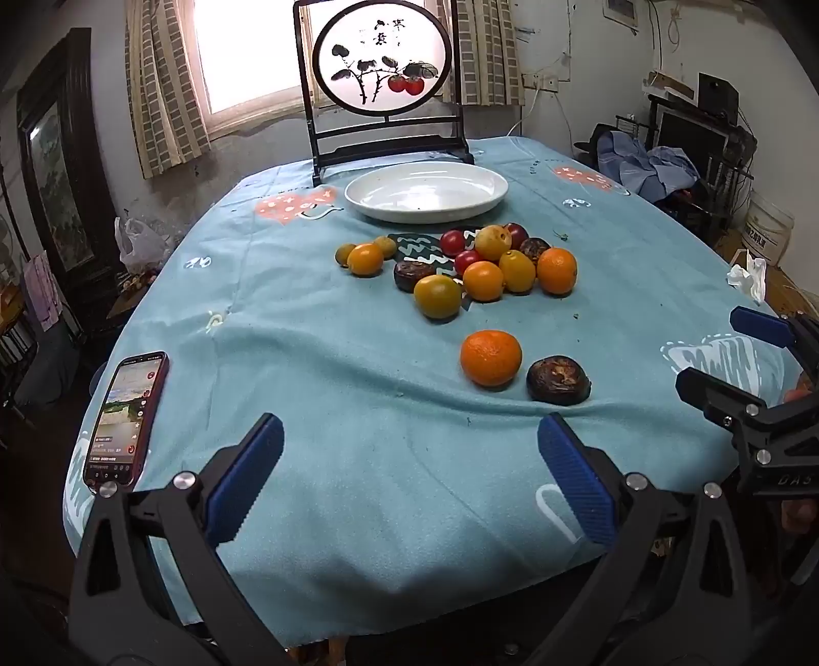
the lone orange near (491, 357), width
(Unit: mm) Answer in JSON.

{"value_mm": 44}

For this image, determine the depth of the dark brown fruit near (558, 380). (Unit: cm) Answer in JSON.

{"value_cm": 19.0}

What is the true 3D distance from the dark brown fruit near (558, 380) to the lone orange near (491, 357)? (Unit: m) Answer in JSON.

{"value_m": 0.049}

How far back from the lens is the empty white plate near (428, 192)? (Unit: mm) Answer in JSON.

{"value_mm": 489}

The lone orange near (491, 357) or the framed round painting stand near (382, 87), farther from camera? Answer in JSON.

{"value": "framed round painting stand"}

